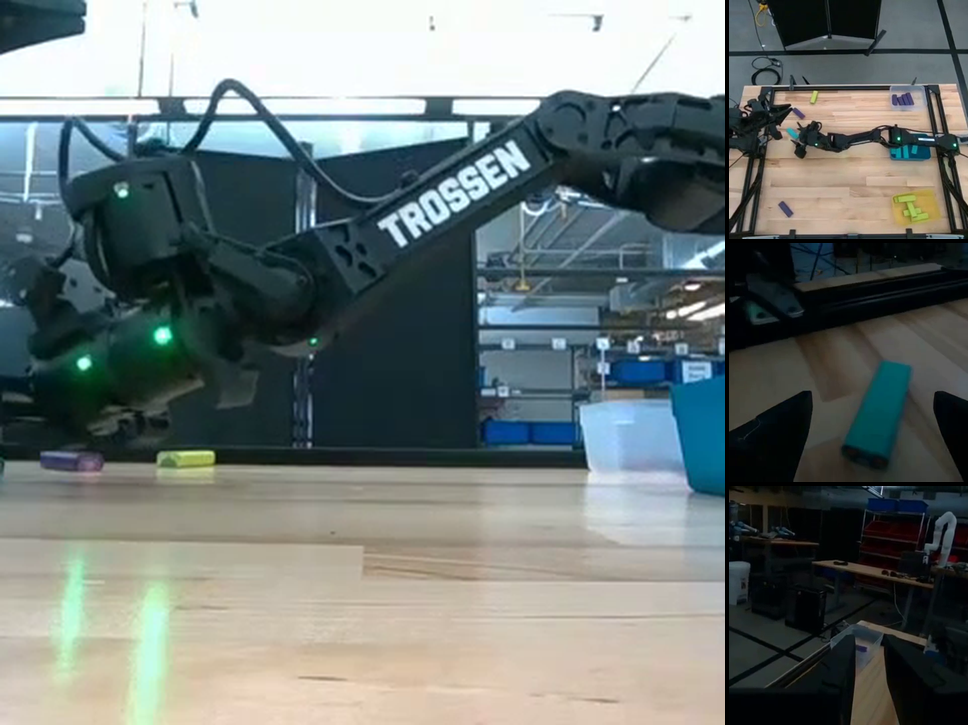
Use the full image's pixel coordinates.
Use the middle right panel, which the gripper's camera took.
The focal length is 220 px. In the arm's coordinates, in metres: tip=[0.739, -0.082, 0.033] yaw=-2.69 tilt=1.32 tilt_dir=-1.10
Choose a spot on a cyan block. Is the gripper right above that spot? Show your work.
Cyan block: at (878, 412)
Spot straight below the gripper: (875, 422)
Offset right in the picture ≈ 0.003 m
Offset up in the picture ≈ 0.006 m
Picture right, in the arm's axes = (cos(yaw), sin(yaw)) = (cos(-2.69), sin(-2.69)) = (-0.900, -0.436)
Picture up, in the arm's axes = (-sin(yaw), cos(yaw)) = (0.436, -0.900)
Move = offset right * picture right + offset up * picture up = 0.003 * (-0.900, -0.436) + 0.006 * (0.436, -0.900) = (0.000, -0.007) m
Goal = tip + move = (0.739, -0.082) + (0.000, -0.007) = (0.739, -0.089) m
Distance to move = sqrt(0.000^2 + (-0.007)^2) = 0.007 m
Lined up (within 0.02 m)? 0.007 < 0.02, so yes
